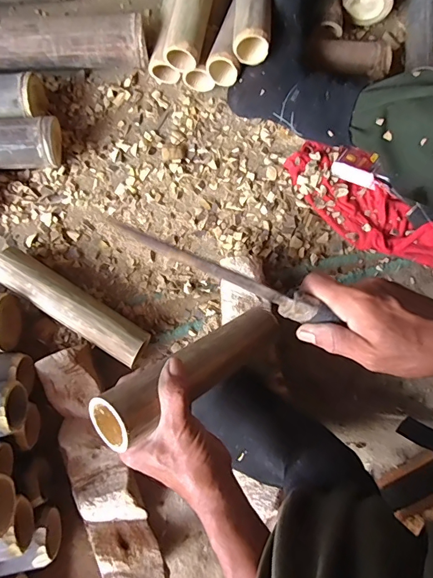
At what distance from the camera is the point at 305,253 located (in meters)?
0.621

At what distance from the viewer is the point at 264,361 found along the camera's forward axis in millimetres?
542

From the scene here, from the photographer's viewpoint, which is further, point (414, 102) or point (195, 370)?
point (414, 102)

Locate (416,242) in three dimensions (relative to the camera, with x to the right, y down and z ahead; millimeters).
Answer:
(296, -71, 609)

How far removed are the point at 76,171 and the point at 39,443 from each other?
0.394 metres

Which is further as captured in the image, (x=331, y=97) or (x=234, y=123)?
(x=234, y=123)

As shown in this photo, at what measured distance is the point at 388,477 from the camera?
56.4 centimetres

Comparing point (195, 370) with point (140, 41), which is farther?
point (140, 41)

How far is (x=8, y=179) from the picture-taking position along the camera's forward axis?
0.608m

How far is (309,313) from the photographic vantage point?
0.369 m

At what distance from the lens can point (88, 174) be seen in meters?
0.626

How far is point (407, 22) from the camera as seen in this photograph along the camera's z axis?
0.679 metres

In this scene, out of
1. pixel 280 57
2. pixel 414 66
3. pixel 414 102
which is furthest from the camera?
pixel 414 66

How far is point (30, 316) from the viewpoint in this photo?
0.581m

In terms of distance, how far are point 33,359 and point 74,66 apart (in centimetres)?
45.8

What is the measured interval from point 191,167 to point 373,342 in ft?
1.352

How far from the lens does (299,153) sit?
631 millimetres

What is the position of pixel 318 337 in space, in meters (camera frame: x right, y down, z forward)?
(0.092, 0.043, 0.376)

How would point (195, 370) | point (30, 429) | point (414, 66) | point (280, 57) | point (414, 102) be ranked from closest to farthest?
point (195, 370) < point (414, 102) < point (30, 429) < point (280, 57) < point (414, 66)

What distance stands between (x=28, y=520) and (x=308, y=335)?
0.376 meters

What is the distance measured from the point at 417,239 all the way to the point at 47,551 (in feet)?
2.083

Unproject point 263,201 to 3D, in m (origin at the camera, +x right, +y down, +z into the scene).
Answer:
(0.072, -0.138, 0.627)

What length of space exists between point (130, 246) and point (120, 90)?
0.868 ft
